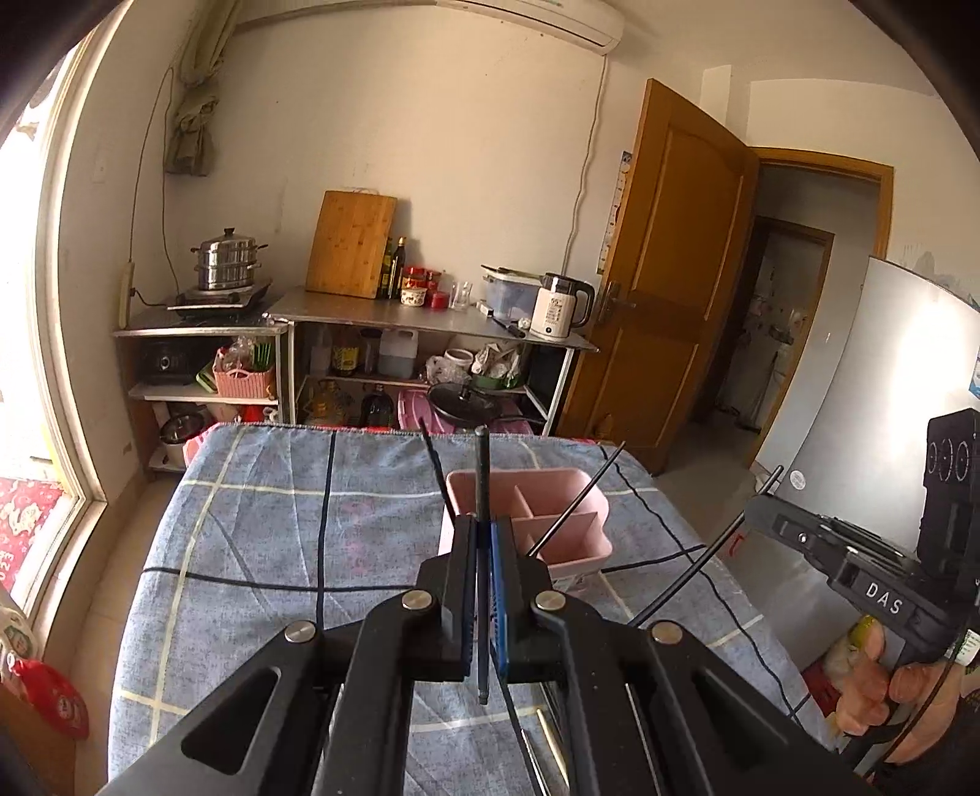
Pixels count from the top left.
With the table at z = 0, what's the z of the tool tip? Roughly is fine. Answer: The drop is 246 mm.
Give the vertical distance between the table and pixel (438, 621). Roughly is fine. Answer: Its height is 264 mm.
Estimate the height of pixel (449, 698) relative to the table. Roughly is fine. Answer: It's 0 mm up.
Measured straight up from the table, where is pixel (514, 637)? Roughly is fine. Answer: It's 268 mm up.
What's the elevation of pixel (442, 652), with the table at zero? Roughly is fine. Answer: Its height is 264 mm.
